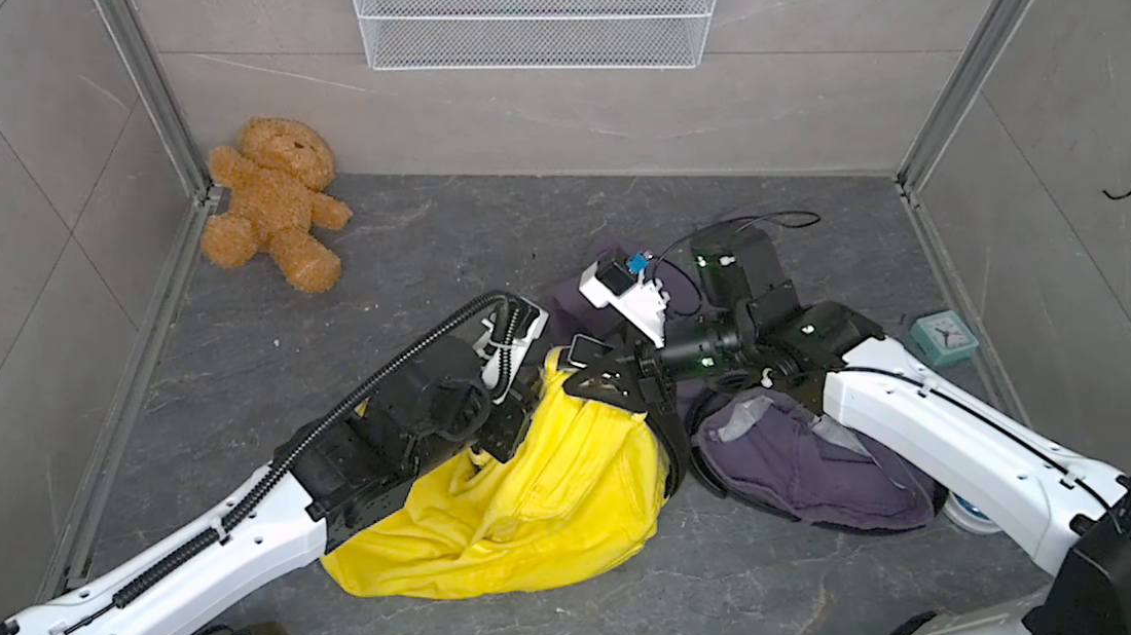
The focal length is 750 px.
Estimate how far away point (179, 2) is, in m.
1.019
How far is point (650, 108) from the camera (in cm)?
116.5
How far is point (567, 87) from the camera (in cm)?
113.9
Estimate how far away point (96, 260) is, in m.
0.976
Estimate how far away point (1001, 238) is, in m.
1.077
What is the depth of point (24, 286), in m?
0.849
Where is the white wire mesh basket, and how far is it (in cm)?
(401, 1), 91.0 cm
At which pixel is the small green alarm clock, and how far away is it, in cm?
(942, 337), 101.2 cm
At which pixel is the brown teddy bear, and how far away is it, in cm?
(272, 184), 109.7 cm
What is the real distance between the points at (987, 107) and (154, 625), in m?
1.187
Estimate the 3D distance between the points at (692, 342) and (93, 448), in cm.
80.7
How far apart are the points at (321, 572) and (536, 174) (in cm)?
67.8
